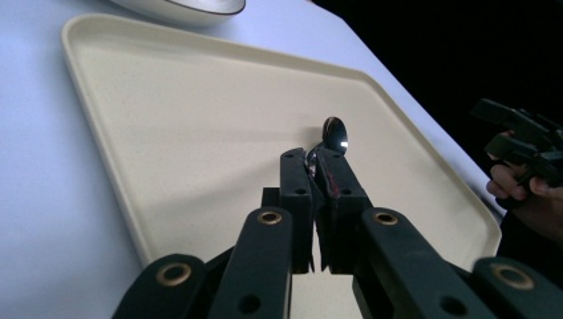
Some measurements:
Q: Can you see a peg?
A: Nope.
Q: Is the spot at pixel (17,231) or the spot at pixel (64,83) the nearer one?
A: spot at pixel (17,231)
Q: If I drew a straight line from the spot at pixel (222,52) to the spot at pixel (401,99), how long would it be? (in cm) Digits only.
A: 38.2
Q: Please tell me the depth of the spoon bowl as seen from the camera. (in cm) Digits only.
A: 23.2
